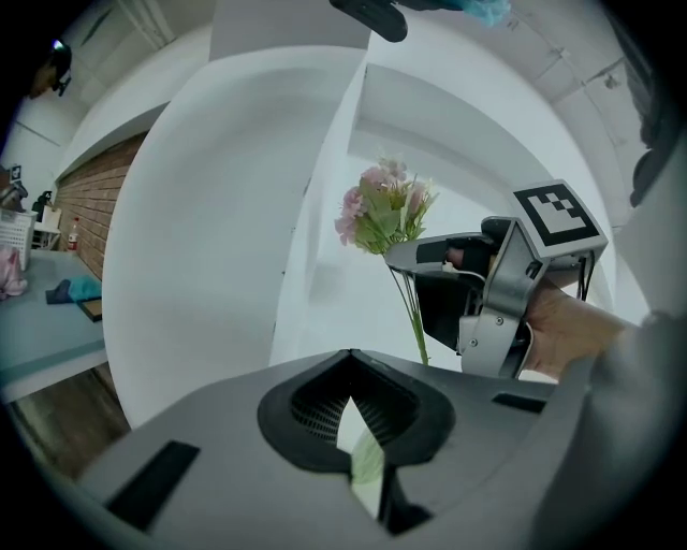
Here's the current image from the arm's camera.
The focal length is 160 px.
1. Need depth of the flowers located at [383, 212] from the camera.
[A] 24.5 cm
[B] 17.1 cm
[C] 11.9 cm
[B]
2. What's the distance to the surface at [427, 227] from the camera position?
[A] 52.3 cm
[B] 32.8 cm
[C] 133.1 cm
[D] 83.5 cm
[B]
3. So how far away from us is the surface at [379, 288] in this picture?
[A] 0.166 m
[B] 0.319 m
[B]
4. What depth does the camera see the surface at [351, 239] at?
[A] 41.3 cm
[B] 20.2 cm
[B]
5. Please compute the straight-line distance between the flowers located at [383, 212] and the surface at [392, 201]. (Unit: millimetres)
15 mm
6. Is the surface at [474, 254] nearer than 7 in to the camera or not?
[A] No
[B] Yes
[B]
